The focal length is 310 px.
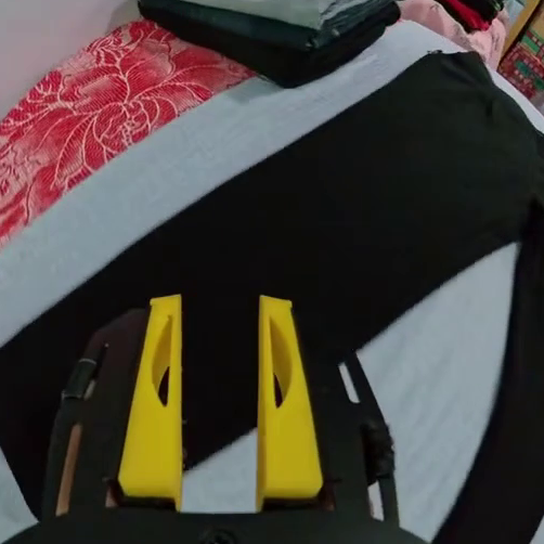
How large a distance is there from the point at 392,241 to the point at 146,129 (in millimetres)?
360

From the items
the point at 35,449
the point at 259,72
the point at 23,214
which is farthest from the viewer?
the point at 259,72

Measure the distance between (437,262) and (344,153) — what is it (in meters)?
0.191

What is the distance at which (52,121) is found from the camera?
1.209 feet

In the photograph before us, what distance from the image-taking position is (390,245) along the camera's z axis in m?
0.372

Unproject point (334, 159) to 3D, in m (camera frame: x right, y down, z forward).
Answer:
(0.087, -0.152, 0.402)

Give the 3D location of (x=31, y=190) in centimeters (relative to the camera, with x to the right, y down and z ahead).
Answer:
(-32.2, -12.4, 32.6)

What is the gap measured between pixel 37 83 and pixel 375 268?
0.646 m

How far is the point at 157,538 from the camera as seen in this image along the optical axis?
0.128ft

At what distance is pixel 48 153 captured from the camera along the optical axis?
35.0 cm

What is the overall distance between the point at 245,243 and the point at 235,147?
0.140 metres

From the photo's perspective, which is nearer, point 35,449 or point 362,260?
point 35,449

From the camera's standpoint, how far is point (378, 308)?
1.119 feet

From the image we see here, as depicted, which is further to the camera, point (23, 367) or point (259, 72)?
point (259, 72)

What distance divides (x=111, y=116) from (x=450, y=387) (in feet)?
1.930

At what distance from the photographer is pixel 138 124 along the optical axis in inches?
15.02

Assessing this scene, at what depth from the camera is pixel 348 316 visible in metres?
0.330

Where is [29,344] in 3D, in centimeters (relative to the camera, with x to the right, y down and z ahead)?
(-26.0, 7.3, 25.3)

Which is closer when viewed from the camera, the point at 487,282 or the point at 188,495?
the point at 188,495

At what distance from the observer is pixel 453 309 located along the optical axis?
36.2cm

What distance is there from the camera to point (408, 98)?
49.7 cm

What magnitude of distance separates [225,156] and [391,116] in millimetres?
297

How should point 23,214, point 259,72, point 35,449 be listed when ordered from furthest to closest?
1. point 259,72
2. point 23,214
3. point 35,449
